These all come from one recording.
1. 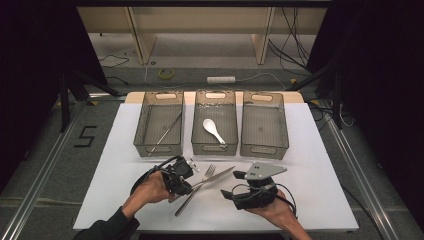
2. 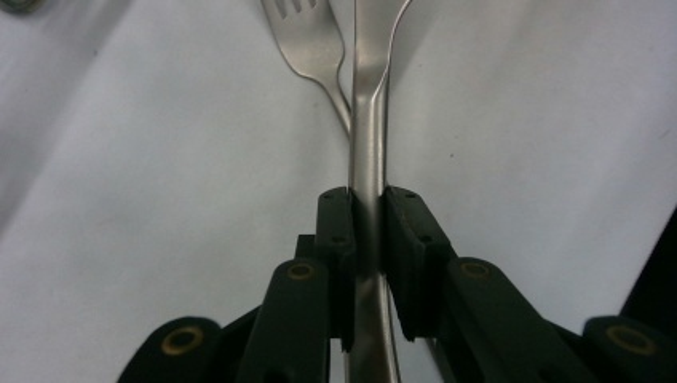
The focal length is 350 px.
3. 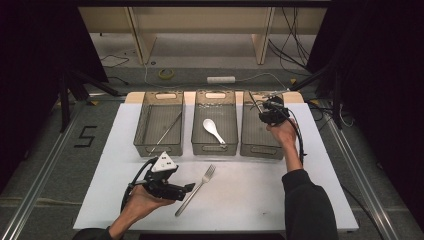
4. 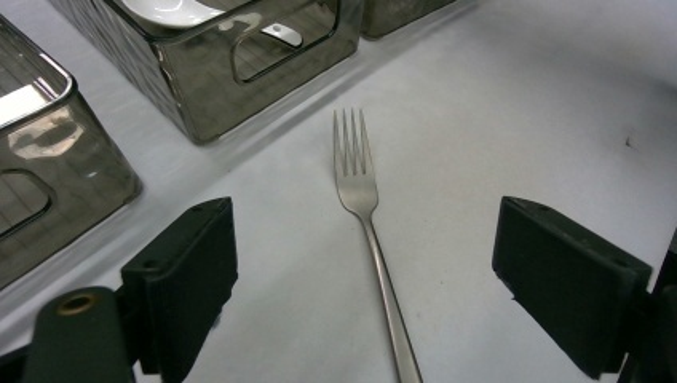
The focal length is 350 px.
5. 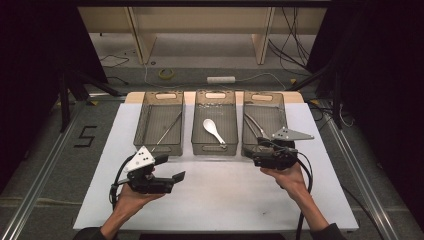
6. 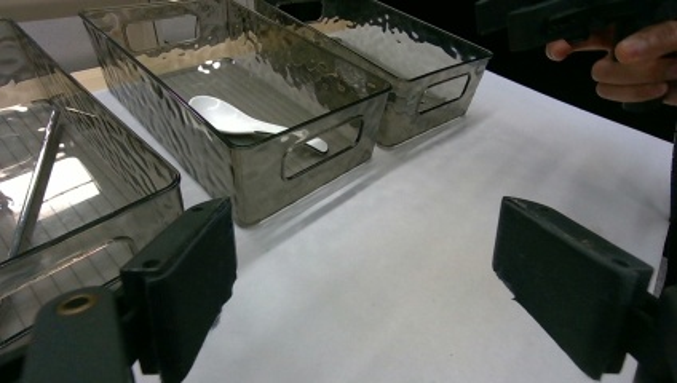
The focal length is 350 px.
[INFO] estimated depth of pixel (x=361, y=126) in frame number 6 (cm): 29.0
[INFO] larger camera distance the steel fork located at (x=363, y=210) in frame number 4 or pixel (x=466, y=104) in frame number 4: pixel (x=466, y=104) in frame number 4
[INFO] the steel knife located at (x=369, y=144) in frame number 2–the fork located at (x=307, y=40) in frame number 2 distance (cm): 6.2
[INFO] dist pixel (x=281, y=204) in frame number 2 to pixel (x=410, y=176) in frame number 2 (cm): 4.9
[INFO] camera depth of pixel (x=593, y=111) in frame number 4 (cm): 26.3
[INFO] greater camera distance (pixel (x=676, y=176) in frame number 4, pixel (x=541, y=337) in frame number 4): pixel (x=676, y=176) in frame number 4
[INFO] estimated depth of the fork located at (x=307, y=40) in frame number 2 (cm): 12.9
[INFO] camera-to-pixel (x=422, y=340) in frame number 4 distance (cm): 16.7
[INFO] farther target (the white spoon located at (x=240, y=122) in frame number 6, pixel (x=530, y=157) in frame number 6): pixel (x=530, y=157) in frame number 6
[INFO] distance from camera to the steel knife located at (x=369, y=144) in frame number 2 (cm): 9.1
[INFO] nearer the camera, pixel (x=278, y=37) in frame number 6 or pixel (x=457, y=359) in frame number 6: pixel (x=457, y=359) in frame number 6
